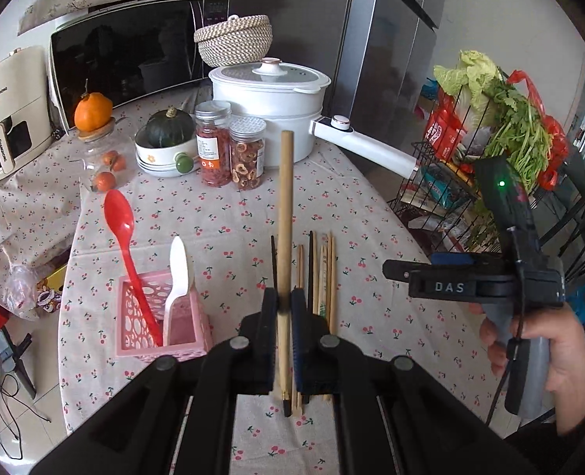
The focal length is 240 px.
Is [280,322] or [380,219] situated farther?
[380,219]

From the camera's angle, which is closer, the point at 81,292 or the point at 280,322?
the point at 280,322

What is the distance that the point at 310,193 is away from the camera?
431 millimetres

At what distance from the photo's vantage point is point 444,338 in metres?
0.268

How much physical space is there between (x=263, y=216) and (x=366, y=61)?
18.84 inches

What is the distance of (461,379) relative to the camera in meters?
0.225

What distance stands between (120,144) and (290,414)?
52.0 cm

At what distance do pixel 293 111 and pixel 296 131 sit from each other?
0.140 feet

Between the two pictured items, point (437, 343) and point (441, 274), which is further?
point (437, 343)

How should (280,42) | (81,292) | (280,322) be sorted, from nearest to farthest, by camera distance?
(280,322)
(81,292)
(280,42)

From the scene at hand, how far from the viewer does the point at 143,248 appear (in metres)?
0.305

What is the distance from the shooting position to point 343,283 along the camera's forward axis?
320mm

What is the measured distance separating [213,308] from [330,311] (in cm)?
14.4

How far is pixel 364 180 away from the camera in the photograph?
0.481 meters

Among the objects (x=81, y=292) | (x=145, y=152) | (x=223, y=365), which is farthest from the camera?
(x=145, y=152)

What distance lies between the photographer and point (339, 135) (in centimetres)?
39.4

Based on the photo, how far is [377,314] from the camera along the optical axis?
0.294 m

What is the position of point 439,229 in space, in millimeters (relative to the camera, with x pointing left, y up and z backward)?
(-328, 17, -466)

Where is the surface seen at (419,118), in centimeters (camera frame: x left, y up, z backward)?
(-126.1, 116.8, -191.7)

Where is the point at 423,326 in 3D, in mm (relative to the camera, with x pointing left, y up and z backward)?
(-183, -123, -282)

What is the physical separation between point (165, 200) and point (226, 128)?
161 millimetres

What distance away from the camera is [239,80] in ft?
1.056

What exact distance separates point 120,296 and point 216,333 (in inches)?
4.88
